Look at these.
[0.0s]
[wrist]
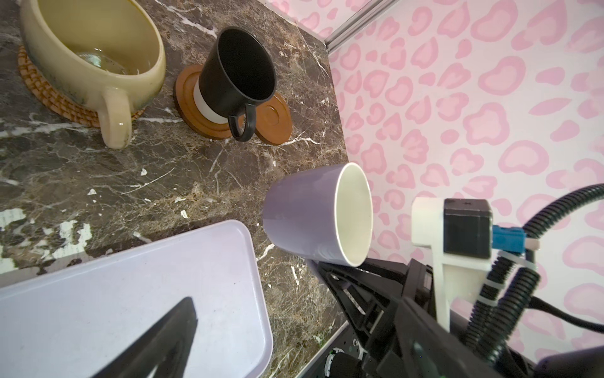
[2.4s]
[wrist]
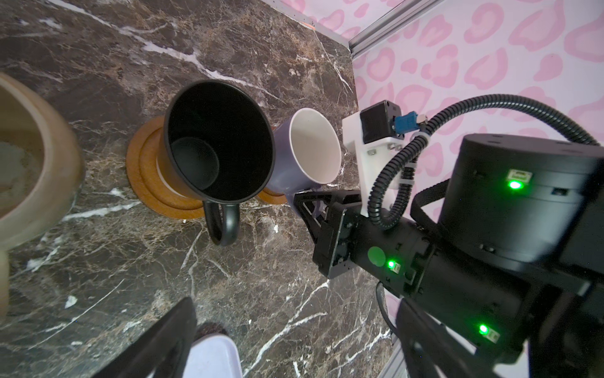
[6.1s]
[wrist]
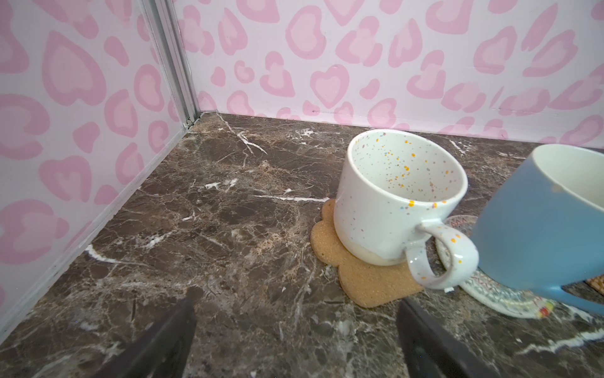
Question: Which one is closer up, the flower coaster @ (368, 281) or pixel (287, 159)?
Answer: flower coaster @ (368, 281)

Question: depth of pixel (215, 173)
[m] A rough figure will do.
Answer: 0.31

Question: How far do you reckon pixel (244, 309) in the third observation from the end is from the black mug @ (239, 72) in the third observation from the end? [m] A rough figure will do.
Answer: 0.34

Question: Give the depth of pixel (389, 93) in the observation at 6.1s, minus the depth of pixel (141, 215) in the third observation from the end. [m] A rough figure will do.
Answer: 0.15

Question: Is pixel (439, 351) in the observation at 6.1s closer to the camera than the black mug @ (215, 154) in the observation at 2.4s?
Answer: yes

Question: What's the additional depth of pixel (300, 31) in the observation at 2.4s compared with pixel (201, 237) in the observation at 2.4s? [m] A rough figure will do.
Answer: 0.15

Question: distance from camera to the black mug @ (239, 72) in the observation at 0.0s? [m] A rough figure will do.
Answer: 0.33

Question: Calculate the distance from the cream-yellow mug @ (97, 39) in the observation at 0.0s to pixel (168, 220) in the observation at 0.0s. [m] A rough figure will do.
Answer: 0.20

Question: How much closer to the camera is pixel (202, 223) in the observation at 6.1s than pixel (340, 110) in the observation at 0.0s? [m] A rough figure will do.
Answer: 0.47

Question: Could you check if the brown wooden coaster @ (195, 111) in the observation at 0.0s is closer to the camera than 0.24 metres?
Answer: no

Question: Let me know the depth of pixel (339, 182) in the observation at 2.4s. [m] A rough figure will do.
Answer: 0.44

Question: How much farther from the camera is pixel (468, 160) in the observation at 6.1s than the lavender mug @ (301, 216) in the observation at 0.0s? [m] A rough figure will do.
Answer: 0.16

